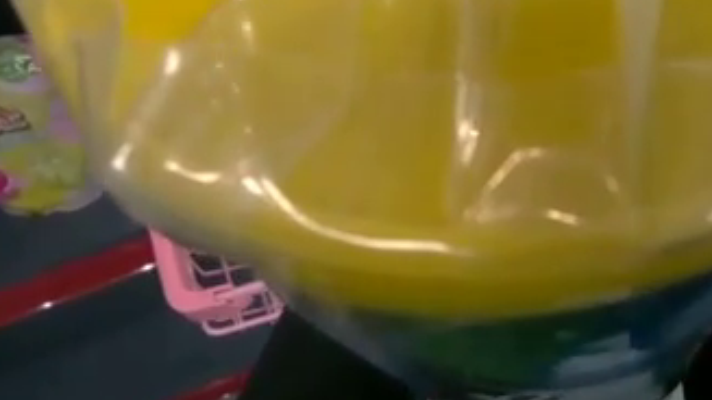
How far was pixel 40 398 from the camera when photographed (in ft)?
3.739

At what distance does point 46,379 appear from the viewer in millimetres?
1147

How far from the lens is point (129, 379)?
113.3cm

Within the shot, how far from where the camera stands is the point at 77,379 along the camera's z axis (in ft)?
3.747

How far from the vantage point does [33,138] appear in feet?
2.340

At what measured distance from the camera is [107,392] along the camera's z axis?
1.132 meters

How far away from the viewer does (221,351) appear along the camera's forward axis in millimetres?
1121

